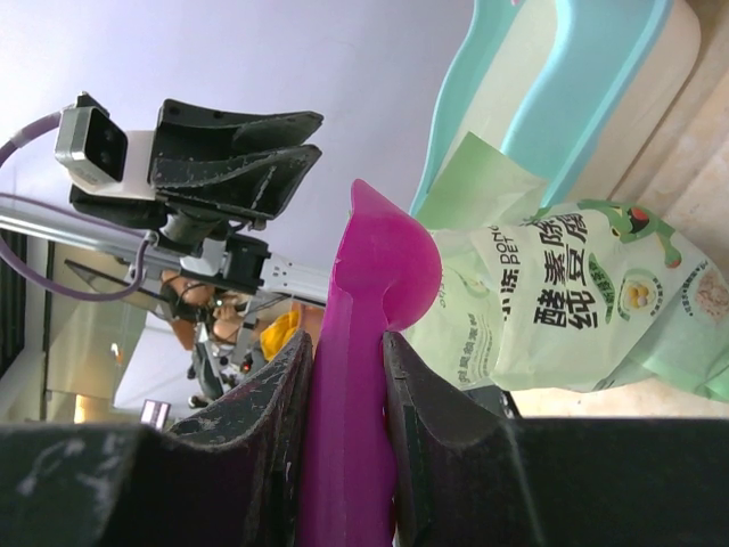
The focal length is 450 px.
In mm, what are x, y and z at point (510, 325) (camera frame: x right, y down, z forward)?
(93, 30, 282)

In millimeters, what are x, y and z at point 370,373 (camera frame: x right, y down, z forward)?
(2, 26, 123)

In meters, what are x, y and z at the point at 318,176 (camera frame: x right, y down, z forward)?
(-0.099, -0.218, 0.963)

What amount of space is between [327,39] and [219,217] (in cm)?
58.7

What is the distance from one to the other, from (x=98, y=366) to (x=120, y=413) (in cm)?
59.4

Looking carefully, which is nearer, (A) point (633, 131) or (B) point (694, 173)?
(B) point (694, 173)

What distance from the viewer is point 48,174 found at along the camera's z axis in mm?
905

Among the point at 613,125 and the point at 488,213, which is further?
the point at 613,125

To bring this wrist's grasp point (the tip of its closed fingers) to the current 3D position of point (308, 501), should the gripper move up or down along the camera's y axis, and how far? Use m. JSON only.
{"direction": "down", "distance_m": 0.027}

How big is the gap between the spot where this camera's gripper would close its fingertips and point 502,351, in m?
0.166

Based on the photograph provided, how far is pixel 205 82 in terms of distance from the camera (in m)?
0.827

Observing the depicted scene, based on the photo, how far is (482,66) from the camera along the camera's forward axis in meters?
0.704

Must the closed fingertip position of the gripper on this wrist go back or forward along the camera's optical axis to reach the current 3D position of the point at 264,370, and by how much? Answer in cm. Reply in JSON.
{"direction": "back", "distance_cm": 4.5}

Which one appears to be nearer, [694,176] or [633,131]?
[694,176]

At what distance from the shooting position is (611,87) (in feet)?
1.435

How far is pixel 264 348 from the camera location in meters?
1.231

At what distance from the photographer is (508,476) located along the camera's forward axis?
0.128 ft

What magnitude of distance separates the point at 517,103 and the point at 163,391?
13.065ft

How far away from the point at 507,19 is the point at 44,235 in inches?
38.90

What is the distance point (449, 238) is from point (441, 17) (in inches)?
27.41

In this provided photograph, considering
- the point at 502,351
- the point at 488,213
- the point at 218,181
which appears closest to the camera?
the point at 502,351

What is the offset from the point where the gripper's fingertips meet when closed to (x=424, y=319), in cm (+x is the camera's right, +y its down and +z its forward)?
(5.6, 1.7, 24.5)

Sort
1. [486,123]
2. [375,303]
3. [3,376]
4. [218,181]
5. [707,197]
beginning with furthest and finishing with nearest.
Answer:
[3,376] → [486,123] → [707,197] → [218,181] → [375,303]

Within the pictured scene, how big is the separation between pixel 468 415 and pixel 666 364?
0.338 m

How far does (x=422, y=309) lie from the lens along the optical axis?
18.4cm

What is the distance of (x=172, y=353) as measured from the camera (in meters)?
3.907

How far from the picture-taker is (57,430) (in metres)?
0.034
